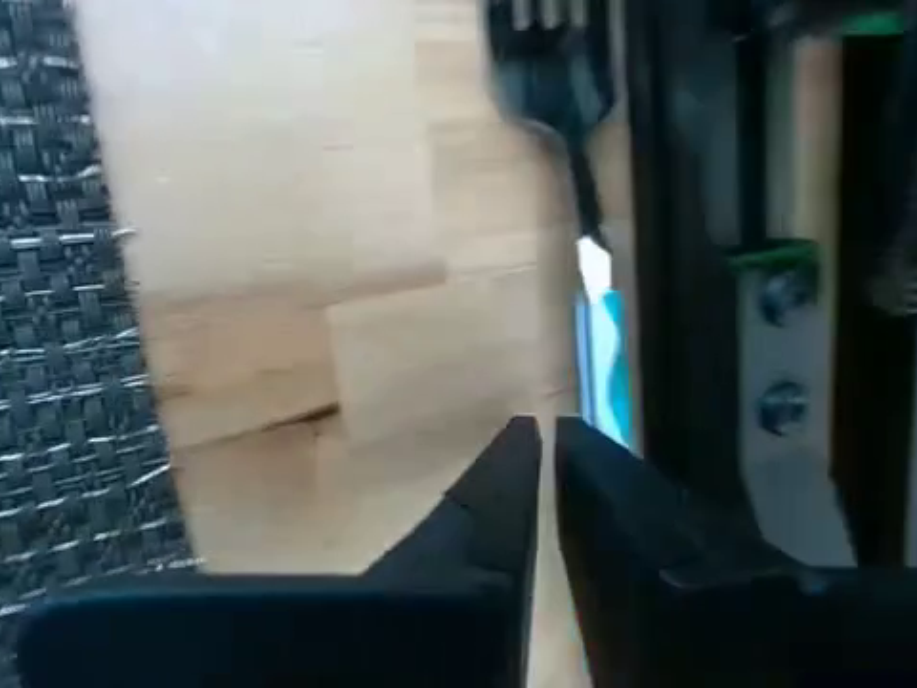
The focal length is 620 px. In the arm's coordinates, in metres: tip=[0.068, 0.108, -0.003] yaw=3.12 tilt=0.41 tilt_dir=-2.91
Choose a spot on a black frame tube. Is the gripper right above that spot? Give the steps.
Black frame tube: at (698, 228)
Where the gripper would land: (539, 430)
Error right in the image: about 0.019 m
Error up in the image: about 0.038 m
Image right, in the arm's axes = (cos(yaw), sin(yaw)) = (cos(3.12), sin(3.12)) = (-1.000, 0.022)
Image up, in the arm's axes = (-sin(yaw), cos(yaw)) = (-0.022, -1.000)
Move = error right * image right + error up * image up = 0.019 * (-1.000, 0.022) + 0.038 * (-0.022, -1.000) = (-0.020, -0.038) m
New position = tip + move = (0.068, 0.108) + (-0.020, -0.038) = (0.048, 0.070) m
Length of the move = sqrt((-0.020)^2 + (-0.038)^2) = 0.043 m
Lined up (within 0.02 m)? 0.043 >= 0.02, so no
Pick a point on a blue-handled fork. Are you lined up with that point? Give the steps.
Blue-handled fork: at (587, 287)
Where the gripper would land: (539, 430)
Error right in the image: about 0.009 m
Error up in the image: about 0.026 m
Image right, in the arm's axes = (cos(yaw), sin(yaw)) = (cos(3.12), sin(3.12)) = (-1.000, 0.022)
Image up, in the arm's axes = (-sin(yaw), cos(yaw)) = (-0.022, -1.000)
Move = error right * image right + error up * image up = 0.009 * (-1.000, 0.022) + 0.026 * (-0.022, -1.000) = (-0.010, -0.026) m
New position = tip + move = (0.068, 0.108) + (-0.010, -0.026) = (0.058, 0.082) m
Length of the move = sqrt((-0.010)^2 + (-0.026)^2) = 0.028 m
Lined up (within 0.02 m)? 0.028 >= 0.02, so no
